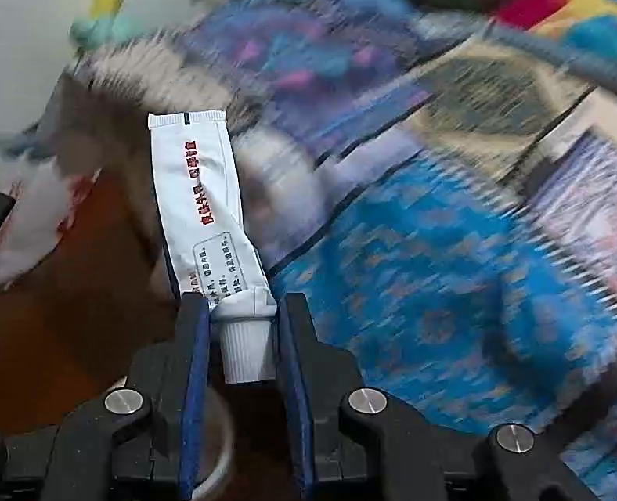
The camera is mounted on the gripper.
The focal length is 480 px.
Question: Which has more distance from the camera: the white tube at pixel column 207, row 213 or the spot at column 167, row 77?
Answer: The spot at column 167, row 77.

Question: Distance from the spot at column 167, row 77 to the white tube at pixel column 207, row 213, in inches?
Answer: Around 14.2 inches.

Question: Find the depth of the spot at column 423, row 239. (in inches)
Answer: Around 14.3 inches.

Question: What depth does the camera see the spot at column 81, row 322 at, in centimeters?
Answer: Around 80.4 centimeters.

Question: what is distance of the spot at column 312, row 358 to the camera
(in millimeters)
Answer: Around 93 millimeters.

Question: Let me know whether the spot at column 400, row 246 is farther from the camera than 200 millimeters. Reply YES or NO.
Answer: YES.

